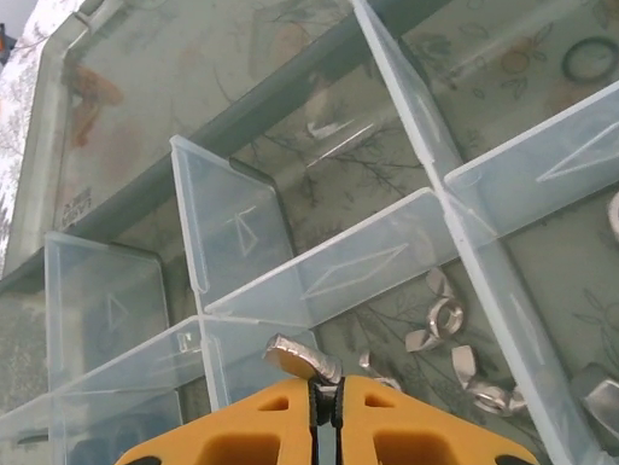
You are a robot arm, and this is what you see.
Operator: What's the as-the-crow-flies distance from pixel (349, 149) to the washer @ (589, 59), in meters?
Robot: approx 0.086 meters
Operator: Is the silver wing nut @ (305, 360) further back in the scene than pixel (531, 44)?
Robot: No
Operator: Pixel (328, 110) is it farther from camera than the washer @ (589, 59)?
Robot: Yes
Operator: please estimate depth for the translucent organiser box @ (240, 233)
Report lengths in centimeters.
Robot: I'd estimate 16.5 centimeters.
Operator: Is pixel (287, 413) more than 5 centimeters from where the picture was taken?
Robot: Yes
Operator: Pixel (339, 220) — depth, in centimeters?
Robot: The depth is 18.2 centimeters.
